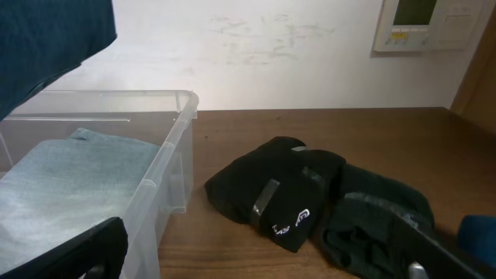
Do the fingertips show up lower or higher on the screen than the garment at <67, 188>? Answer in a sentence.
The fingertips are lower in the 2D image.
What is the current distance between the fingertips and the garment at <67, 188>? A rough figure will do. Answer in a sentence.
From the fingertips, the distance to the garment at <67, 188> comes to 271 millimeters.
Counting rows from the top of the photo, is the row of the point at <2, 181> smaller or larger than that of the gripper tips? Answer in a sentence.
The row number is smaller for the point at <2, 181>.
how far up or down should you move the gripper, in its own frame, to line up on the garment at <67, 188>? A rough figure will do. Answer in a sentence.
The TCP, moving up or down in the end effector's frame to center on the garment at <67, 188>, needs to go 95 millimeters down.
